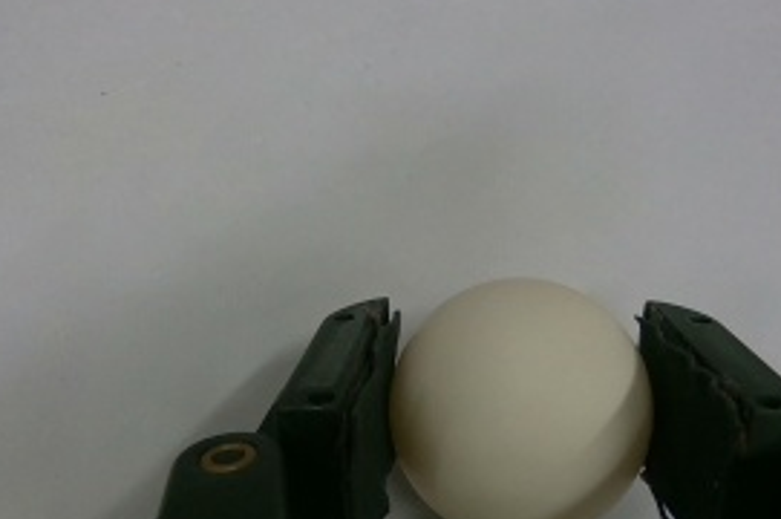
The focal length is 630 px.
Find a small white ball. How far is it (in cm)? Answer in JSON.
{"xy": [517, 410], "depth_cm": 7.1}
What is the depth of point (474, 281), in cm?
12.7
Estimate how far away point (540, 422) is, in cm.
7.1
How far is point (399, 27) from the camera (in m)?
0.151
